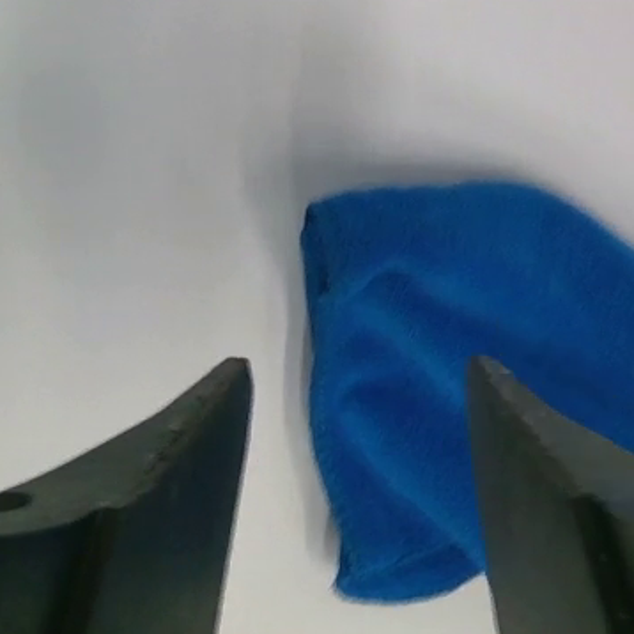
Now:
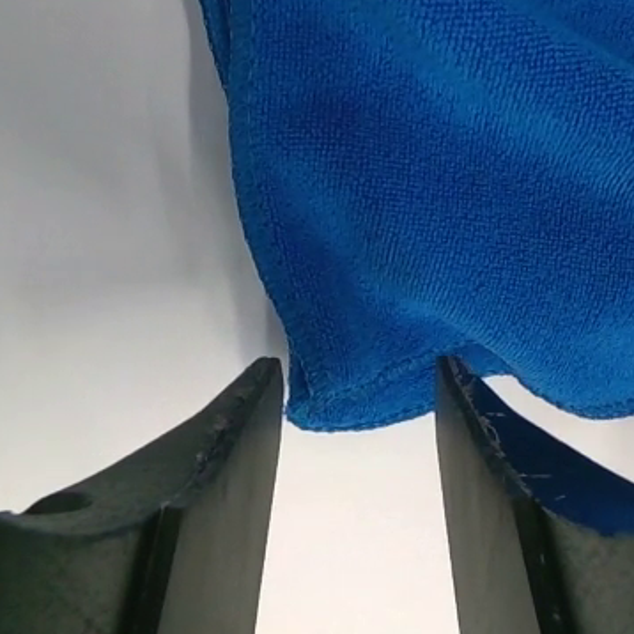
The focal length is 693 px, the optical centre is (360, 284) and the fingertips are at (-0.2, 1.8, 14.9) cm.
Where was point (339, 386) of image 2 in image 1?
[371, 567]
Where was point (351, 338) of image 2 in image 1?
[381, 533]
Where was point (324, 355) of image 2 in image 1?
[363, 544]
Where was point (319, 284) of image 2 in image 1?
[360, 495]
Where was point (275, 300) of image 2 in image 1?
[331, 505]
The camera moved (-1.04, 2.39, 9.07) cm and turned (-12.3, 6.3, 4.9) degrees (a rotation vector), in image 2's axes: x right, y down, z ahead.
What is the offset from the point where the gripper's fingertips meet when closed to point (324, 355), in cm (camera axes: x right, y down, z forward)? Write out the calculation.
Match in image 1: (363, 544)
Lens distortion: too large to triangulate
Estimated depth ≈ 16.8 cm
Right of the camera = (x - centre x) × depth / focal length = (324 - 360) × 16.8 / 693 = -0.9 cm
Down from the camera = (y - centre y) × depth / focal length = (355 - 284) × 16.8 / 693 = 1.7 cm
Offset = (right, down, depth) - fingertips = (-0.9, 1.7, 16.8) - (-0.2, 1.8, 14.9) = (-0.7, -0.1, 1.9) cm
Would the fingertips close on that exact spot? maybe
